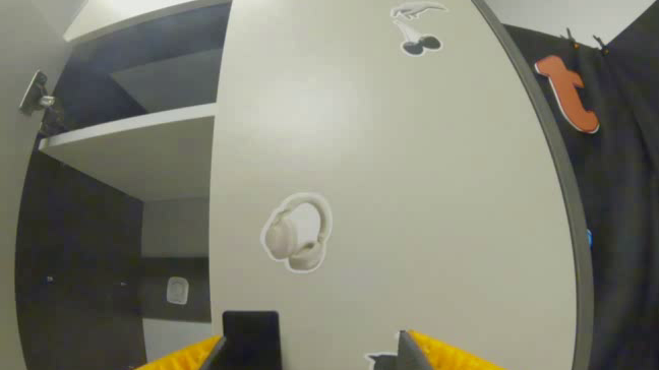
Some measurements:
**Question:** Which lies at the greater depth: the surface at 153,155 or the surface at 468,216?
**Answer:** the surface at 153,155

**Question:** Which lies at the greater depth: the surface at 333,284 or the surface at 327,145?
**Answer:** the surface at 327,145

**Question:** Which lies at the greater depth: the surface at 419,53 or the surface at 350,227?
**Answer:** the surface at 419,53

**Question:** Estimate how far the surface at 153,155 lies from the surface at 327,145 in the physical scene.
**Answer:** approx. 9.5 inches

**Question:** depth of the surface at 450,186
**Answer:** approx. 8.1 inches

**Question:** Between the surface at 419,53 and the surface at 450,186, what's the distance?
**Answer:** approx. 5.2 inches

